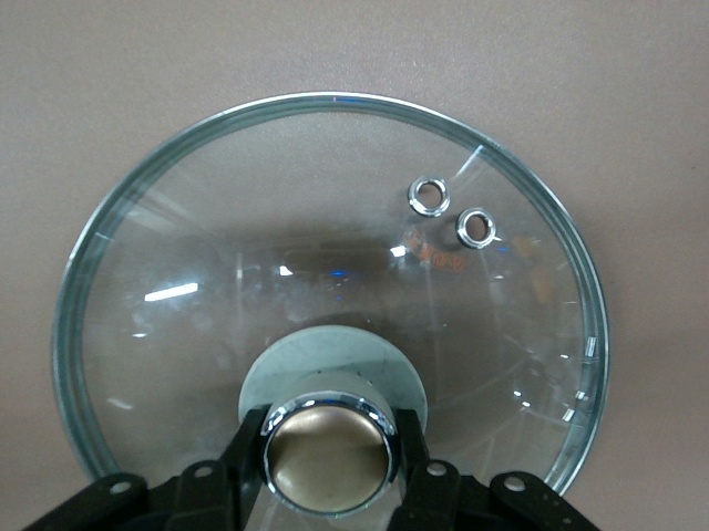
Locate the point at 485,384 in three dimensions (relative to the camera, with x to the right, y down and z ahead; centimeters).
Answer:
(5.8, 5.2, 19.3)

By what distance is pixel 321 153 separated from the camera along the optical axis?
0.174 meters

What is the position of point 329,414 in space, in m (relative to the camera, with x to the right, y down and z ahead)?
(-0.009, 0.044, 0.132)

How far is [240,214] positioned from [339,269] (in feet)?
0.154

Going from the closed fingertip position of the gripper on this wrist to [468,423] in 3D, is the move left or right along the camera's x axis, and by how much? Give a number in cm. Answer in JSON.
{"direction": "right", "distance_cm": 6.1}

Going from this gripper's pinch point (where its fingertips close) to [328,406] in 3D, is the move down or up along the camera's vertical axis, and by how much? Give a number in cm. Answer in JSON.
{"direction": "up", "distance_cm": 2.0}

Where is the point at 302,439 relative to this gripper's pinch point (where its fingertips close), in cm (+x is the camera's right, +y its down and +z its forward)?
(-0.7, -1.0, -3.3)

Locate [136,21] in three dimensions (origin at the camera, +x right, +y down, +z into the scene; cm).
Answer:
(-8.5, -9.6, 16.3)

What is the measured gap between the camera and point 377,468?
132mm

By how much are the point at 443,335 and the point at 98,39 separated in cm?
18.3

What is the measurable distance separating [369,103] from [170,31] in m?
0.081

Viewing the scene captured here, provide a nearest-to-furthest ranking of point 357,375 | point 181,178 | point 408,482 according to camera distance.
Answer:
1. point 408,482
2. point 357,375
3. point 181,178

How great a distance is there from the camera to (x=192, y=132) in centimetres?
17.1

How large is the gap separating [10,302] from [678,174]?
0.950 feet

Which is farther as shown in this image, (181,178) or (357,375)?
(181,178)

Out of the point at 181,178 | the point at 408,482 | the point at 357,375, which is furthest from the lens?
the point at 181,178

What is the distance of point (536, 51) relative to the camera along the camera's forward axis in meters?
0.168

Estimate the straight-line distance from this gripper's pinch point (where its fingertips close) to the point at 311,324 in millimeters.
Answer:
45

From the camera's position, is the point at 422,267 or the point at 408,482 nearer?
the point at 408,482

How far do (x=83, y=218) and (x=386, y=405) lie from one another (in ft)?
0.475

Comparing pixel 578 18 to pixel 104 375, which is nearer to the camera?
pixel 578 18

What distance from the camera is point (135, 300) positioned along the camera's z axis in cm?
18.3

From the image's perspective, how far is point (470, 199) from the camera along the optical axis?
0.178m

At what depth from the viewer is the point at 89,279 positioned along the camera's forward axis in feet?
0.590

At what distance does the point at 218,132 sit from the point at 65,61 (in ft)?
0.209

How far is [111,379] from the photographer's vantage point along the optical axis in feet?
0.621

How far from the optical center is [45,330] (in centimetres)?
18.7
